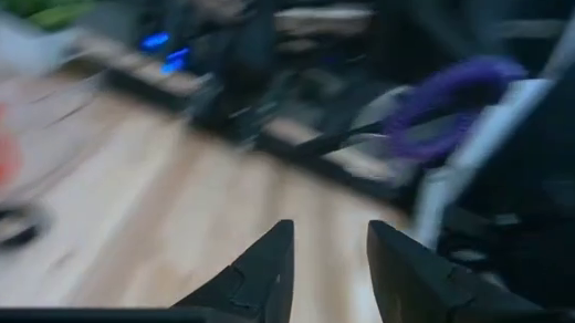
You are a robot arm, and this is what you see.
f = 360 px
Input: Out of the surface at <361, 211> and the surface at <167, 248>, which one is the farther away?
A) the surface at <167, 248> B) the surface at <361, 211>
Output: B)
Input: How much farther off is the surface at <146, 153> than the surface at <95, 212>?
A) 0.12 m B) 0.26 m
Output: A)
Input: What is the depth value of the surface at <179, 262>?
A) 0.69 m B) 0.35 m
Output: B)
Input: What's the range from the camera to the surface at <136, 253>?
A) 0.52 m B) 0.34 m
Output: B)
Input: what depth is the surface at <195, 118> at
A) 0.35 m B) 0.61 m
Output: B)
